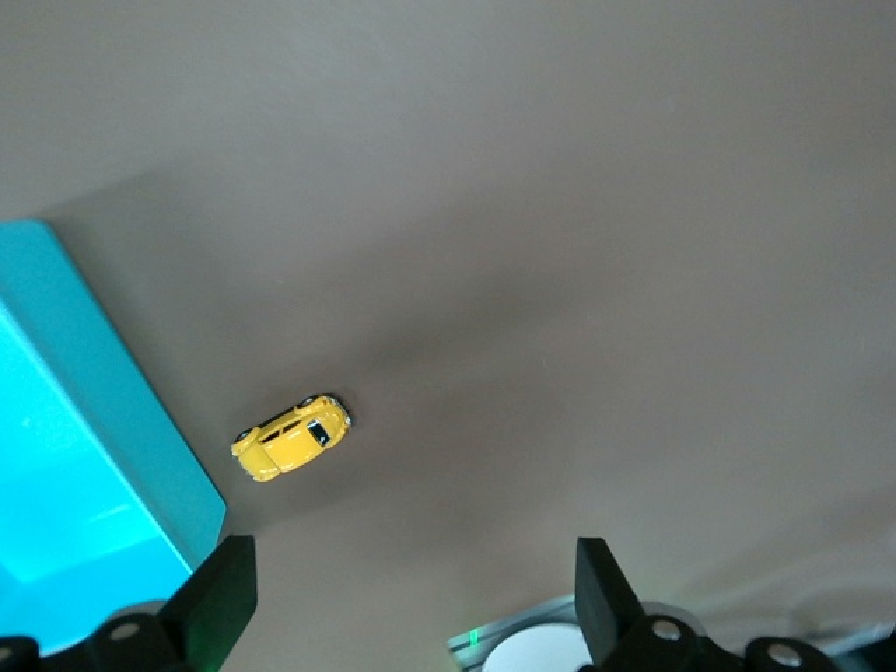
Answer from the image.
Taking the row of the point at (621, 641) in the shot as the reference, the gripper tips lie above it.
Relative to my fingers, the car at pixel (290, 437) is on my left.
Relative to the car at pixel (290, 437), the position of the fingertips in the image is lower.
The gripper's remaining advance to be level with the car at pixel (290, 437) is 11 in.
